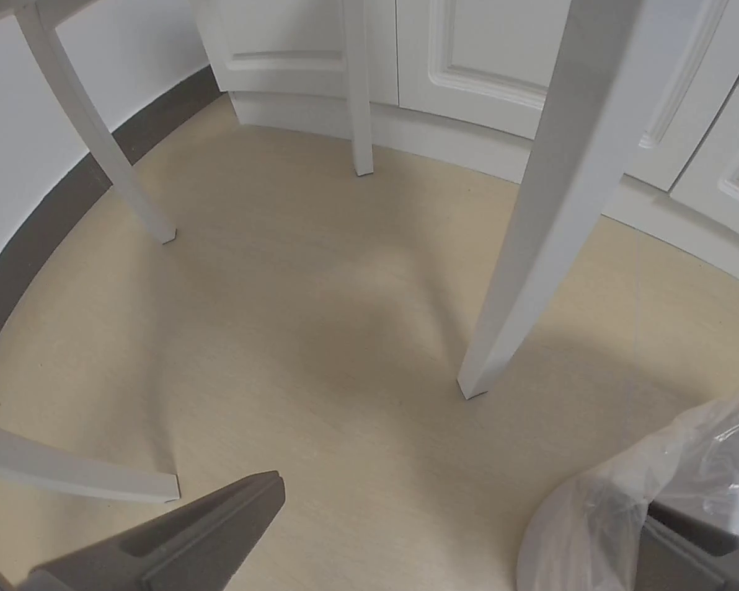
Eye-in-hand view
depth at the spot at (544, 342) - 0.311 m
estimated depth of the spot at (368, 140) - 0.451 m
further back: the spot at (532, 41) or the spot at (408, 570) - the spot at (532, 41)
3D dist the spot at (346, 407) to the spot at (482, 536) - 0.174 m
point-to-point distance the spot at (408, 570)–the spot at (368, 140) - 0.517 m
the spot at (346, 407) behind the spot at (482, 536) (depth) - 0.083 m
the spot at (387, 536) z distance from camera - 0.234 m
